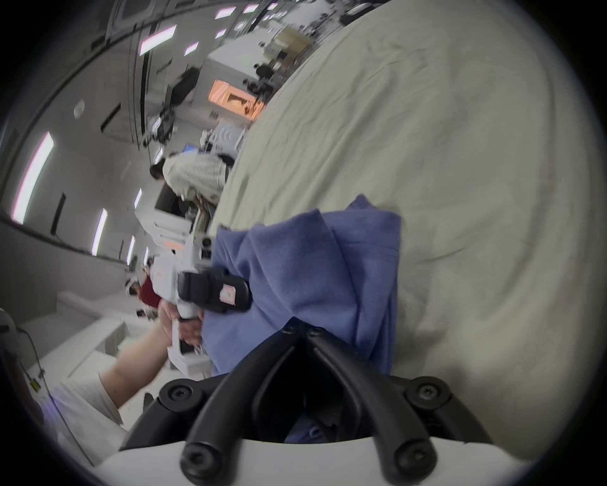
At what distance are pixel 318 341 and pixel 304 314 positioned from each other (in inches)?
0.91

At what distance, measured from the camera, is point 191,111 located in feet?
16.947

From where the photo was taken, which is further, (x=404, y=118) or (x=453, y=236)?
(x=404, y=118)

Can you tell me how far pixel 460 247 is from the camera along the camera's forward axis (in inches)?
3.01

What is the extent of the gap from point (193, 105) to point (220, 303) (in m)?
8.813

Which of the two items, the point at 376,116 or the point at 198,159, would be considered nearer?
the point at 376,116

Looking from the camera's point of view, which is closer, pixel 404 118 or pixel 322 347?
pixel 322 347

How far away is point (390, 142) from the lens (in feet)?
0.446

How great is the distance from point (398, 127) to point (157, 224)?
24.968 feet

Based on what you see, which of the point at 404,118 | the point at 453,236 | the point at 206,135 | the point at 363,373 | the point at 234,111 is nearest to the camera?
the point at 363,373

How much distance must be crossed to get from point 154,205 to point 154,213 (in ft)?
1.067

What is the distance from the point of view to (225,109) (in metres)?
5.882

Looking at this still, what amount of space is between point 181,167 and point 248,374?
1546mm

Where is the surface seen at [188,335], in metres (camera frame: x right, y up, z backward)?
(-0.161, -0.130, -0.198)

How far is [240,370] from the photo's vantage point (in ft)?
0.210

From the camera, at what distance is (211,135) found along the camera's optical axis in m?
2.285

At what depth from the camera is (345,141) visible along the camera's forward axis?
191 mm

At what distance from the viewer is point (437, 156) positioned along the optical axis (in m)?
0.099

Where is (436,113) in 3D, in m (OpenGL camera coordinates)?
(0.114, 0.111, -0.099)

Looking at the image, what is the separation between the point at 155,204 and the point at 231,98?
5.261m

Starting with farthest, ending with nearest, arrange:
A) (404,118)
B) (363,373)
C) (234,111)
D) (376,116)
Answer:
(234,111)
(376,116)
(404,118)
(363,373)

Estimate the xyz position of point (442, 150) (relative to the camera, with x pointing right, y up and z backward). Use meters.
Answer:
(0.103, 0.068, -0.095)

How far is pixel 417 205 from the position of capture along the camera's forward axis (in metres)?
0.107
